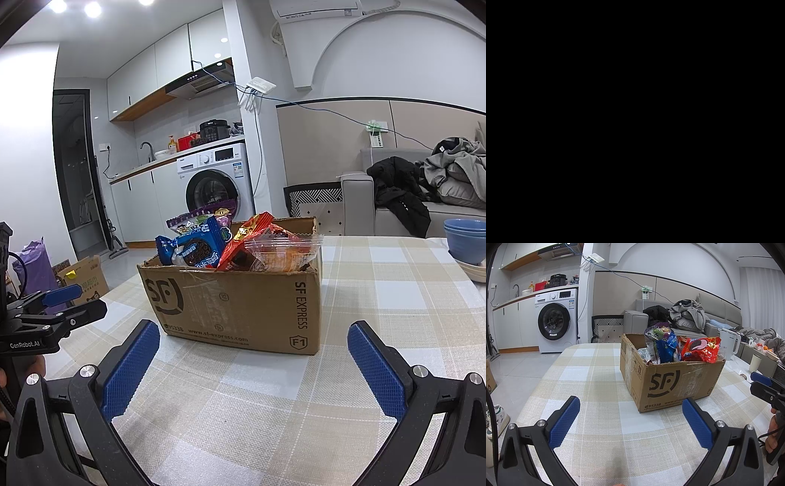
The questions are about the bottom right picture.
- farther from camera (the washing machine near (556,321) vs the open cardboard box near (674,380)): the washing machine
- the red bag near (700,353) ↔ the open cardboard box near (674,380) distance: 0.093 metres
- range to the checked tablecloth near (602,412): 0.246 metres
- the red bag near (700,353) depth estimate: 0.253 metres
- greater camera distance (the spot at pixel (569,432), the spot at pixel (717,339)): the spot at pixel (717,339)
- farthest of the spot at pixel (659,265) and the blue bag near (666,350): the spot at pixel (659,265)
